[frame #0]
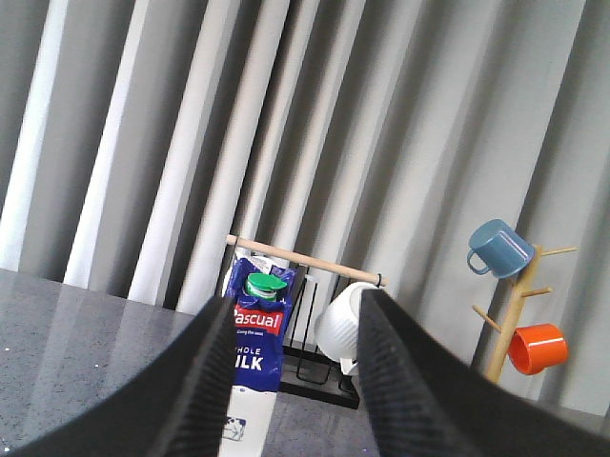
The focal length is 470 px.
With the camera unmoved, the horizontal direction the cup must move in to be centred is left.
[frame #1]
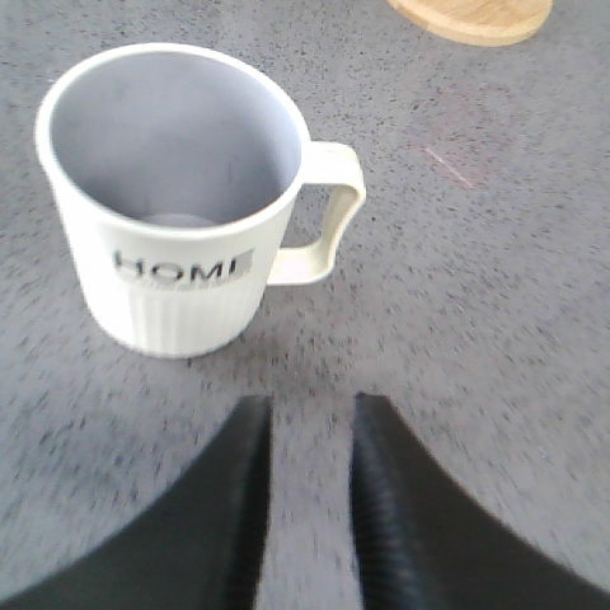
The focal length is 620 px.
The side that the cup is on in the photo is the left.
